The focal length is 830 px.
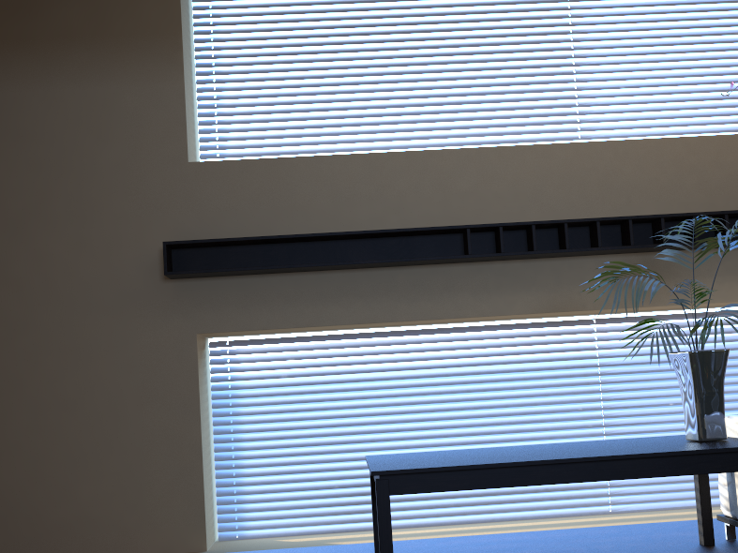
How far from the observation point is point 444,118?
19.8 ft

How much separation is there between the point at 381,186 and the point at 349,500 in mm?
2155

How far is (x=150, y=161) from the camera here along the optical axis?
5544mm

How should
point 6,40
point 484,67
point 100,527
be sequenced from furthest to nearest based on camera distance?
point 484,67 → point 6,40 → point 100,527

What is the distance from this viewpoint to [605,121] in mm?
6052

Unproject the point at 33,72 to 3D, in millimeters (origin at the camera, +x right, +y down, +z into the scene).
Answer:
(-2220, -1344, 5600)

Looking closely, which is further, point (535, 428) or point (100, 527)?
point (535, 428)

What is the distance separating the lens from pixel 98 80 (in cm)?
561

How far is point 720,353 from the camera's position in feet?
13.5

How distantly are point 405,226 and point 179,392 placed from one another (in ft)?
6.02

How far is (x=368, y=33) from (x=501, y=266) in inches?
77.6

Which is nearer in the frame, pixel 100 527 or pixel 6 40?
pixel 100 527

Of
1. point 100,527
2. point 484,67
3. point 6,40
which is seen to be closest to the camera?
point 100,527

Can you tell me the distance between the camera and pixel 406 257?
5.49 meters

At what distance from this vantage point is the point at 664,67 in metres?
6.14

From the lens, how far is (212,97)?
5.98 metres

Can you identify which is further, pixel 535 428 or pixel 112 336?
pixel 535 428

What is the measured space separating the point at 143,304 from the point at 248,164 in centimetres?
115

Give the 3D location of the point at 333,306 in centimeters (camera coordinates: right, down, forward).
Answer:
(-23, 20, 546)

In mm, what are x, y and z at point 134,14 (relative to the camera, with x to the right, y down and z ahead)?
(-1564, -1744, 5677)

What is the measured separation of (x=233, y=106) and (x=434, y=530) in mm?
3255

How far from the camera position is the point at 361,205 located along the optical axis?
555 centimetres

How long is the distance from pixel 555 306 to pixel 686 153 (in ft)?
4.56
